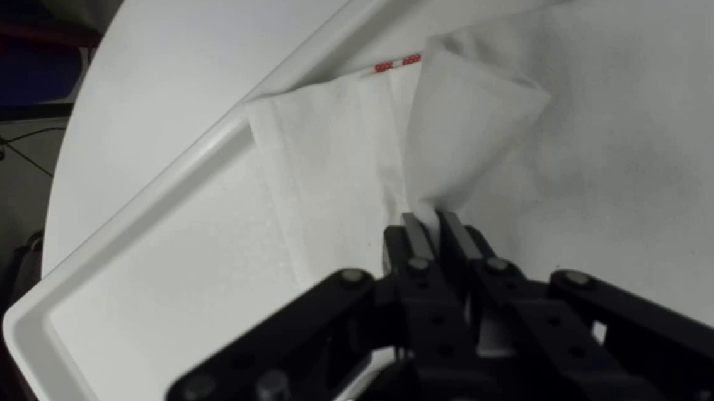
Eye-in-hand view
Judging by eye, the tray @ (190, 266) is 0.328 metres from the camera.
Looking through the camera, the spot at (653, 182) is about 0.205 metres away.
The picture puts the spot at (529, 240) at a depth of 0.228 metres.
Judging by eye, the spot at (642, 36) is 0.196 metres from the camera.
